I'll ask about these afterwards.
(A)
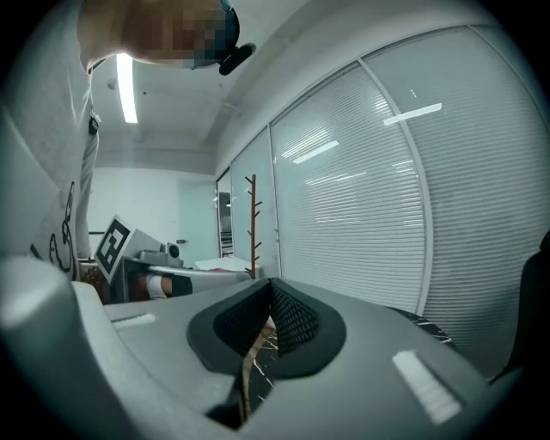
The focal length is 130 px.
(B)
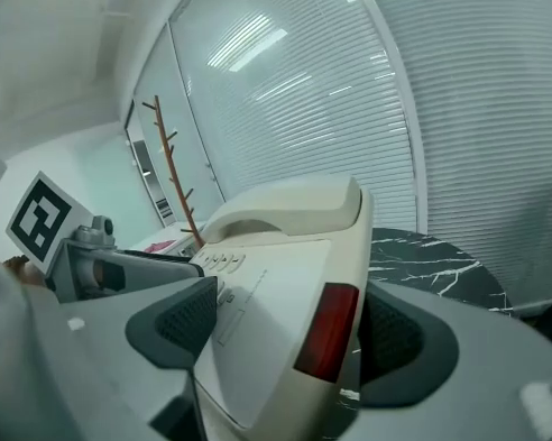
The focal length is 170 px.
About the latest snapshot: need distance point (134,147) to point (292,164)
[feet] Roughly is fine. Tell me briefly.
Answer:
The segment joining point (134,147) and point (292,164) has a length of 10 feet.
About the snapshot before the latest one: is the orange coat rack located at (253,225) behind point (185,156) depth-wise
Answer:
no
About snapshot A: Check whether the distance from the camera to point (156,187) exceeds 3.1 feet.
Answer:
yes
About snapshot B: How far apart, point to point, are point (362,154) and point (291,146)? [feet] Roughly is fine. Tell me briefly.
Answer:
As the crow flies, point (362,154) to point (291,146) is 1 foot.
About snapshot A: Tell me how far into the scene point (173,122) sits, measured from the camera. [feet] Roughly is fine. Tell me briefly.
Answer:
The distance from the camera to point (173,122) is 7 feet.
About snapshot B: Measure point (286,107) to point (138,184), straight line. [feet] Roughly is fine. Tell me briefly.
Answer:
Point (138,184) lies at a distance from point (286,107) of about 10 feet.
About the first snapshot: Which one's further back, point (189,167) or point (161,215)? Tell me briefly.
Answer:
Looking at point (189,167) and point (161,215), the one further back is point (189,167).
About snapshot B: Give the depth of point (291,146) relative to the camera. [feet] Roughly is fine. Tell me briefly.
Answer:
From where the picture was taken, point (291,146) is about 2 feet away.
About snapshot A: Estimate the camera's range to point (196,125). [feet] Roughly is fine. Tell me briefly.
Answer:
The camera sees point (196,125) at a depth of 8 feet.
